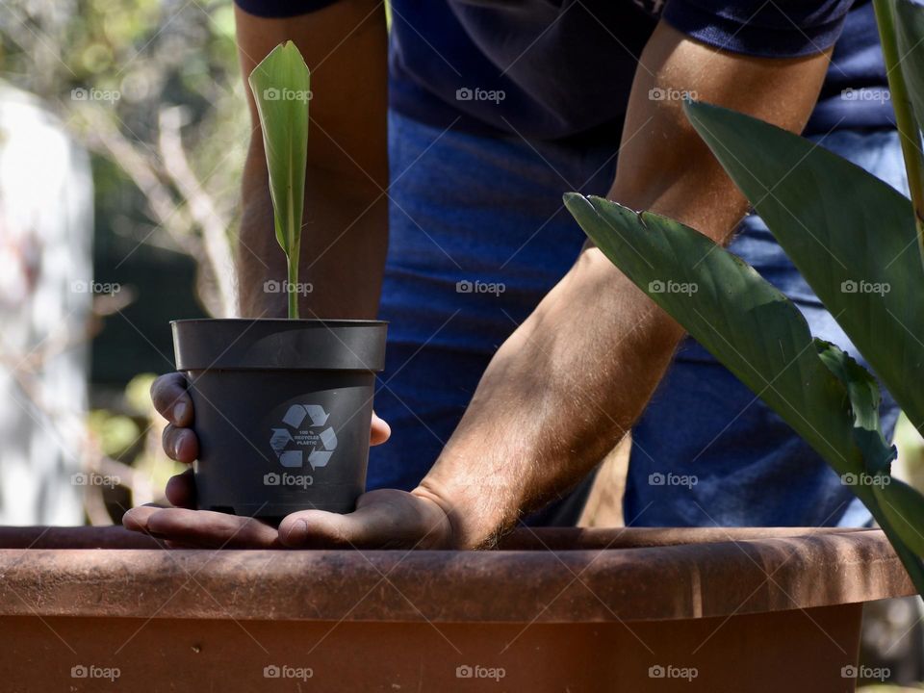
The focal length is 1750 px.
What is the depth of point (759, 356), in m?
0.91
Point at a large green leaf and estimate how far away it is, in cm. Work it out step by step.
Position in the image: (730, 318)
Edge pixels: (571, 193), (862, 462)
Apparent size = sqrt((862 - 571)**2 + (462 - 193)**2) = 396 px
Physical size ~ 20.5 cm
Distance = focal length * physical size / apparent size = 1750 * 20.5 / 396 = 90.6 cm
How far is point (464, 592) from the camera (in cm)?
87.4
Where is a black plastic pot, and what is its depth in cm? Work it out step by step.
Position in the image: (280, 410)
Edge pixels: (280, 320), (280, 516)
Apparent size = 516 - 320 = 196 px
Physical size ~ 11.7 cm
Distance = focal length * physical size / apparent size = 1750 * 11.7 / 196 = 104.5 cm
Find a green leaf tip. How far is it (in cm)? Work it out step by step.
Position in the image: (284, 146)
Edge pixels: (280, 44), (294, 316)
Apparent size = sqrt((294 - 280)**2 + (316 - 44)**2) = 272 px
Physical size ~ 15.9 cm
Distance = focal length * physical size / apparent size = 1750 * 15.9 / 272 = 102.3 cm
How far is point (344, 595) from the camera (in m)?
0.88
